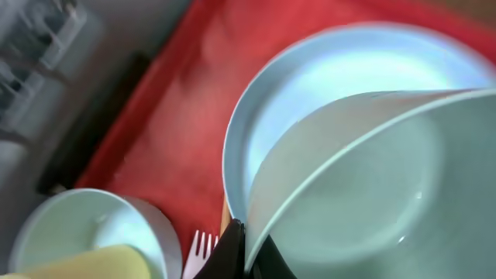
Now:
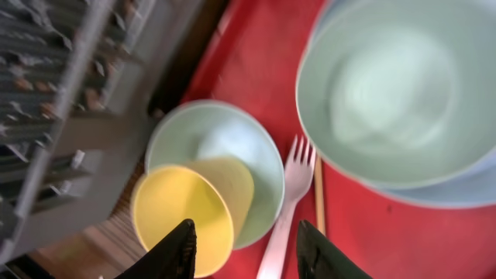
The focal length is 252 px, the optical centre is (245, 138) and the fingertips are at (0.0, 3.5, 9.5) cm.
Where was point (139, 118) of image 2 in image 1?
[23, 197]
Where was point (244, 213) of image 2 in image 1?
out of view
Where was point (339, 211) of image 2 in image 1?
out of view
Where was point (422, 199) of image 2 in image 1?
out of view
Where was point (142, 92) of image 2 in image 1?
[26, 170]
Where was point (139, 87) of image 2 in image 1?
[22, 166]
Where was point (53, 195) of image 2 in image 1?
out of view
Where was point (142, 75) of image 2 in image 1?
[25, 154]
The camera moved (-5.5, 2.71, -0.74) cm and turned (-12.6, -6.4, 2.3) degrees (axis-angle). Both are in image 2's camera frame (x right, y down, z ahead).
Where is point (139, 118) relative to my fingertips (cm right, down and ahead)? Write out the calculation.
In image 1: (23, 197)
Lens distortion: small
With the camera's turn undone = (23, 197) rotated by (12.6, 6.4, -2.3) degrees = (75, 145)
Shift in x = 75 - 139 = -64 px
Pixels from centre = 75 - 245 = -170 px
Depth = (focal length * move right - pixels from centre * move ahead) / shift = (252 * (-5.5) - (-170) * (-0.74)) / (-64) = (-1386 - 125.8) / (-64) = -1511.8 / (-64) = 23.6 cm
Right of the camera = (x - centre x) * depth / focal length = (139 - 245) * 23.6 / 252 = -9.9 cm
Down from the camera = (y - centre y) * depth / focal length = (118 - 138) * 23.6 / 252 = -1.9 cm
Offset = (right, down, depth) - fingertips = (-9.9, -1.9, 23.6) - (0.0, 3.5, 9.5) = (-9.9, -5.4, 14.1) cm
Would the fingertips close on that exact spot? no
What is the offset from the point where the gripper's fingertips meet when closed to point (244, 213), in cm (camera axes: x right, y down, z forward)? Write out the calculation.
In image 1: out of view, so can't triangulate
Depth ≈ 18.6 cm
Right of the camera = (x - centre x) * depth / focal length = (244 - 245) * 18.6 / 252 = -0.1 cm
Down from the camera = (y - centre y) * depth / focal length = (213 - 138) * 18.6 / 252 = 5.5 cm
Offset = (right, down, depth) - fingertips = (-0.1, 5.5, 18.6) - (0.0, 3.5, 9.5) = (-0.1, 2.0, 9.1) cm
Would the fingertips close on that exact spot? no
